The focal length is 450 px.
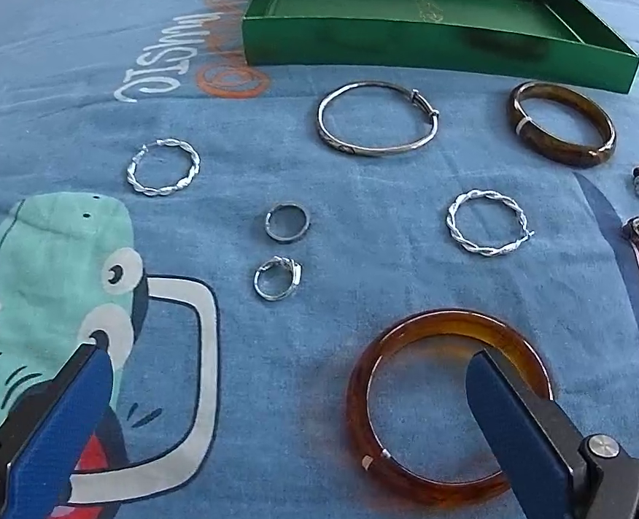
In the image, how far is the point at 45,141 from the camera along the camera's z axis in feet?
0.822

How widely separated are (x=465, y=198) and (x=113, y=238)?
0.173 m

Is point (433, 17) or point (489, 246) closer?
point (489, 246)

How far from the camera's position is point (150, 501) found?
0.452 ft

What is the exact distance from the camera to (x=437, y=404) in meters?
0.157

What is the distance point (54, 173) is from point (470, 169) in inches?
9.32

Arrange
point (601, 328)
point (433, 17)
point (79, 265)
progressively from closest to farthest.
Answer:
point (601, 328) < point (79, 265) < point (433, 17)

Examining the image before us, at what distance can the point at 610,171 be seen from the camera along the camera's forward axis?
221 millimetres

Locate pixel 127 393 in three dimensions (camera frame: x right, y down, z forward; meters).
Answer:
(-0.075, 0.055, 0.162)

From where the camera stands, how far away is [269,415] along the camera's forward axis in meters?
0.158

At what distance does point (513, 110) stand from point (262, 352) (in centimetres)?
19.7

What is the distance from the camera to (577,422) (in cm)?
14.6

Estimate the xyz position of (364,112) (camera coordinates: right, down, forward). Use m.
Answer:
(0.027, -0.085, 0.252)

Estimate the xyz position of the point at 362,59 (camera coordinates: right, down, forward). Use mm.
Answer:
(31, -133, 280)

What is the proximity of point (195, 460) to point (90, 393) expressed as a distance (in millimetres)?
69

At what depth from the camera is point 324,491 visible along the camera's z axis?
140 mm

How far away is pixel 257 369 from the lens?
0.168 metres

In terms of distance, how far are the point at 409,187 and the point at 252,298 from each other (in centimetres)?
9.4

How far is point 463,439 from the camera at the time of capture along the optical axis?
148mm

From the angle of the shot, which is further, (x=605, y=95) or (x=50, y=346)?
(x=605, y=95)

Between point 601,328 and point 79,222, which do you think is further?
point 79,222

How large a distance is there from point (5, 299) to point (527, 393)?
0.730 ft

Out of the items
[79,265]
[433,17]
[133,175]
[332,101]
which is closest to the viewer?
[79,265]
